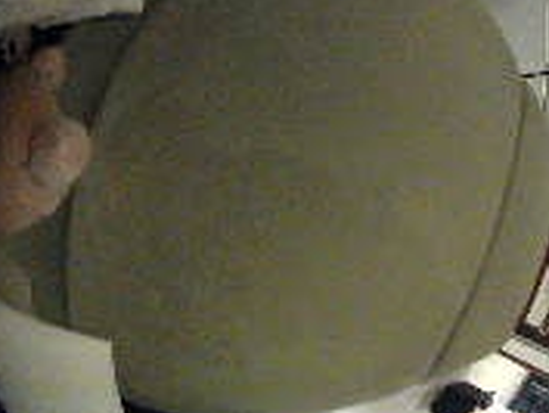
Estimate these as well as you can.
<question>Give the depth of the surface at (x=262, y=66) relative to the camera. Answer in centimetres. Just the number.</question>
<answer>17.3</answer>
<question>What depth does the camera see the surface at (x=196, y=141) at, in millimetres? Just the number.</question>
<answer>178</answer>
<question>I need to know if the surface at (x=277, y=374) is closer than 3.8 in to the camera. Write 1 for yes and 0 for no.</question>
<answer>0</answer>
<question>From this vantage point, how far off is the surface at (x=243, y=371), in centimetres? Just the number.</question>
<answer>23.0</answer>
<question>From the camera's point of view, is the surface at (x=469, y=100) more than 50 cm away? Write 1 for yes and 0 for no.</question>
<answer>0</answer>
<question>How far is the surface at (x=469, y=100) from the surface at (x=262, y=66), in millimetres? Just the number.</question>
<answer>290</answer>
